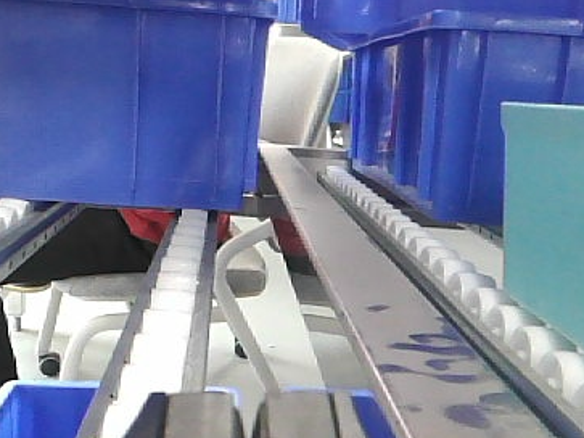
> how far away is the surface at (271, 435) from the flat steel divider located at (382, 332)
11.2in
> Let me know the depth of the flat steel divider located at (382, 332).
14.9in
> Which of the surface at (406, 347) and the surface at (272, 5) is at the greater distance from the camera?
the surface at (272, 5)
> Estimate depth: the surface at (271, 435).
3.8in
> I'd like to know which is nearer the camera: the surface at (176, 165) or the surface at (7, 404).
the surface at (176, 165)
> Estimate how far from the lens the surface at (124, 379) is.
12.7in
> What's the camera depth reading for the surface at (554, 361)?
14.0in
